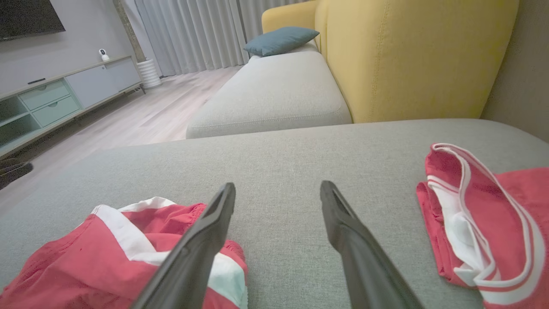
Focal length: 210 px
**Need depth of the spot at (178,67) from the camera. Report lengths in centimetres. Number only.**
374.4

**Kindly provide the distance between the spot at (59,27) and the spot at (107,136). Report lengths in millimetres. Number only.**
1461

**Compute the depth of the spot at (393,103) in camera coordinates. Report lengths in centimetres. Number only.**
53.0

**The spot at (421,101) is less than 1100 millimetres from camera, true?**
yes

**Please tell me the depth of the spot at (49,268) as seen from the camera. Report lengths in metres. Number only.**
0.202

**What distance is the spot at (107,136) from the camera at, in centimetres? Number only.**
176.9

